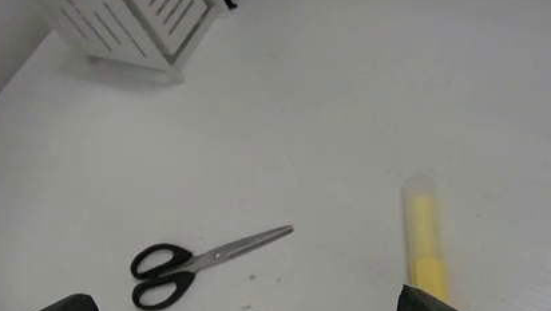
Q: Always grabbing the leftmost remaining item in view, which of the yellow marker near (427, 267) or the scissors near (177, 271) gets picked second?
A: the yellow marker
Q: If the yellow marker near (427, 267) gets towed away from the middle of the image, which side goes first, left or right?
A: right
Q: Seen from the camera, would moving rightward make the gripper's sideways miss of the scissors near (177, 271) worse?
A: yes
